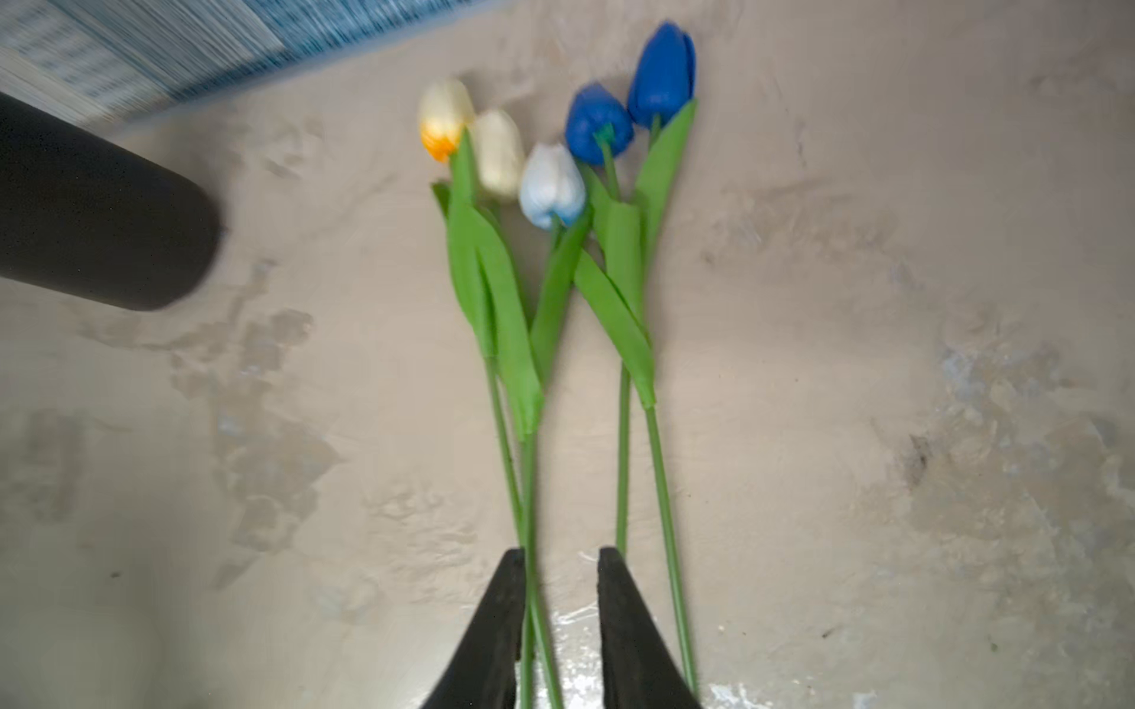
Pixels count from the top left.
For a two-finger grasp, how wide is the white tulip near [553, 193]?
My estimate is 3.3 cm.
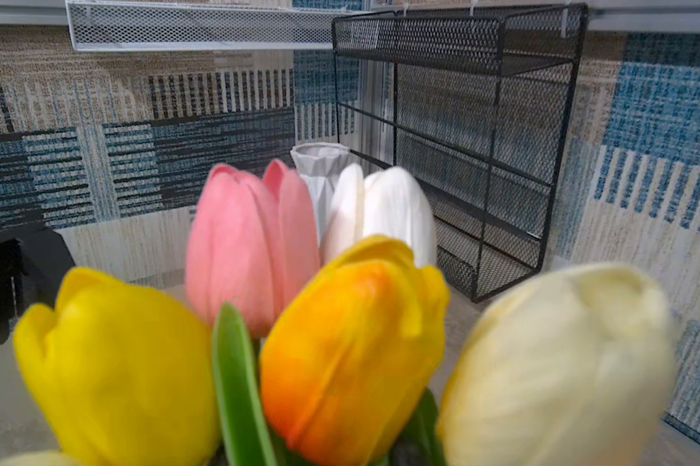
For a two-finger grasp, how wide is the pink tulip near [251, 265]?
My estimate is 3.4 cm.
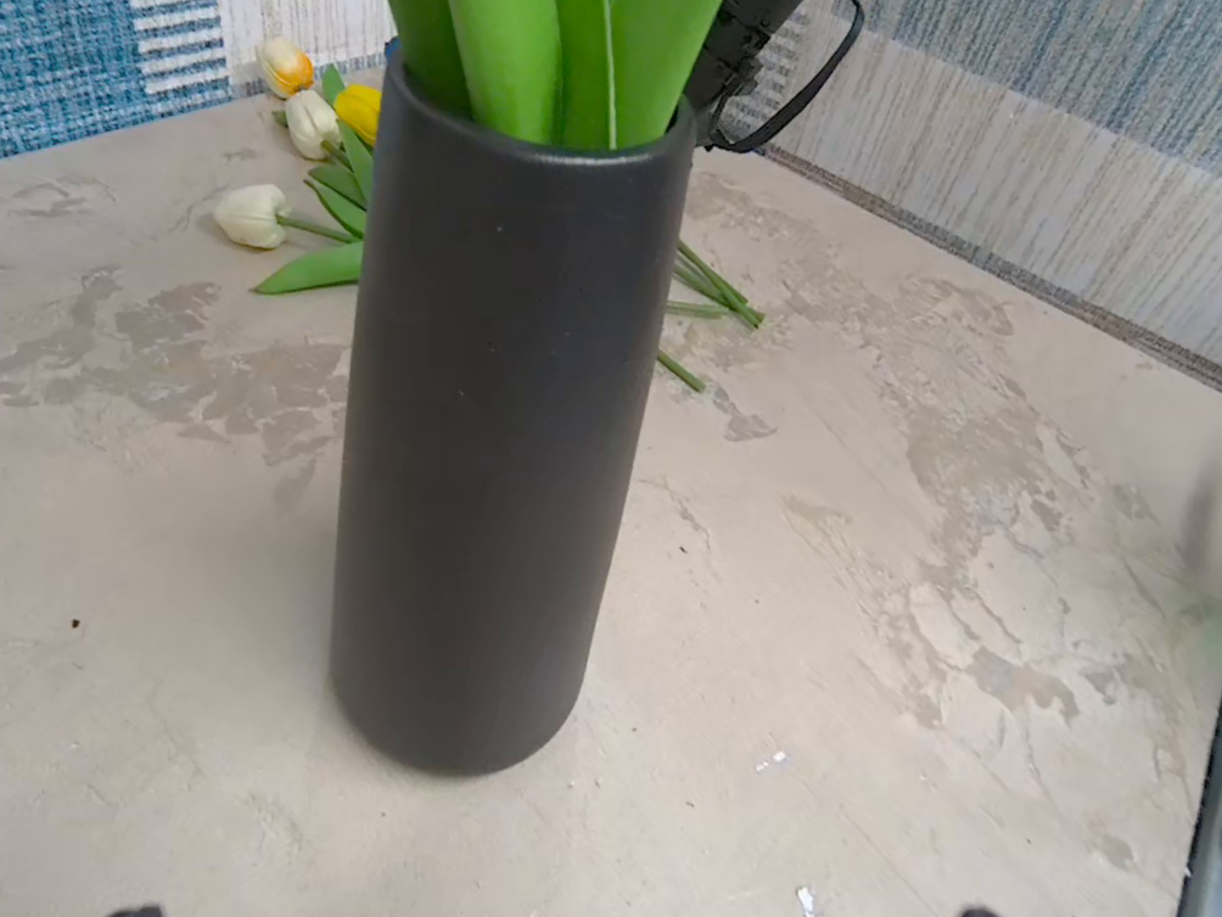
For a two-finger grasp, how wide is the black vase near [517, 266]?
My estimate is 7.6 cm.
